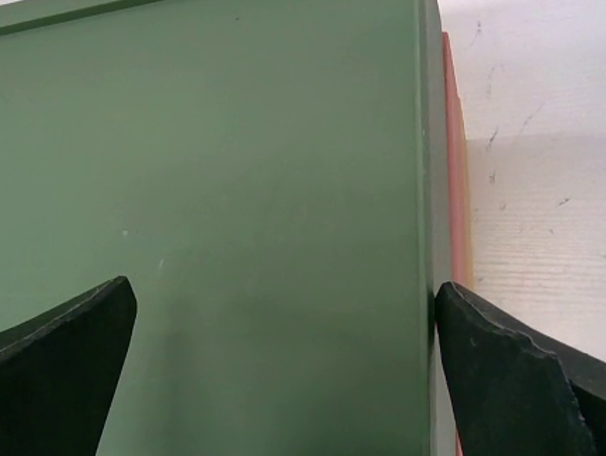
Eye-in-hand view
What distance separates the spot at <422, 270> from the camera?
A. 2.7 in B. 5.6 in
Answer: B.
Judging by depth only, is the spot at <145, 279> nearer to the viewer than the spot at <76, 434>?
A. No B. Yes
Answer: A.
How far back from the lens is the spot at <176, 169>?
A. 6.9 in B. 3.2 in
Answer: A.
